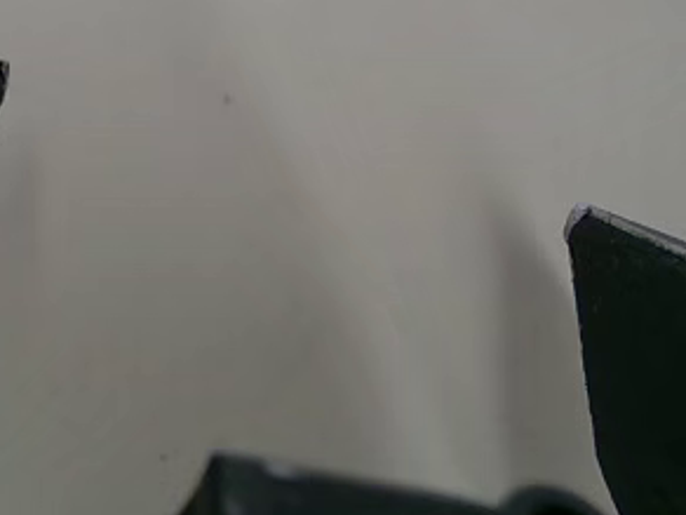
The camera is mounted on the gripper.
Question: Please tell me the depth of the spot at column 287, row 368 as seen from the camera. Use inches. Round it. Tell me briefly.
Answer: Close to 5 inches.

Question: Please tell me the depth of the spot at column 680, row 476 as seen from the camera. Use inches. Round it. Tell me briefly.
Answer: Close to 3 inches.

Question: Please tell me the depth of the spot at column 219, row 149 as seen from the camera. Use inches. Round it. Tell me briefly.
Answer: Close to 5 inches.

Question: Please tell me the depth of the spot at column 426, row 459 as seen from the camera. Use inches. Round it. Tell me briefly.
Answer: Close to 5 inches.

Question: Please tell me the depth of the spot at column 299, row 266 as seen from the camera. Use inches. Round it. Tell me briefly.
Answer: Close to 5 inches.

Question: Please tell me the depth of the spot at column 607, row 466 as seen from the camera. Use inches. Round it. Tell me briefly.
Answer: Close to 4 inches.

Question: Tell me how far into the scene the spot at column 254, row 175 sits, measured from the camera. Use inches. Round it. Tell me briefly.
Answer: Close to 5 inches.

